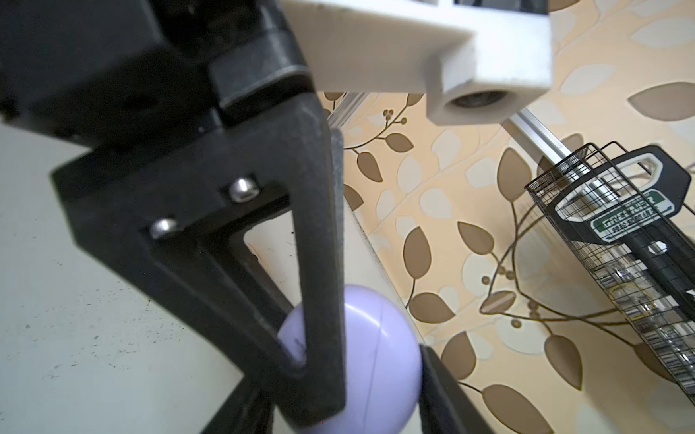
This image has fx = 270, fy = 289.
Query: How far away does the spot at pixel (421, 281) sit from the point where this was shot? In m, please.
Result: About 0.638 m
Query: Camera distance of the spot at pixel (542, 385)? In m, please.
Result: About 0.500 m
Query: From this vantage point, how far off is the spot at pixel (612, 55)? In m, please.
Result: About 0.466 m
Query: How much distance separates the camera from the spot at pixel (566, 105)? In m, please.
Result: About 0.499 m
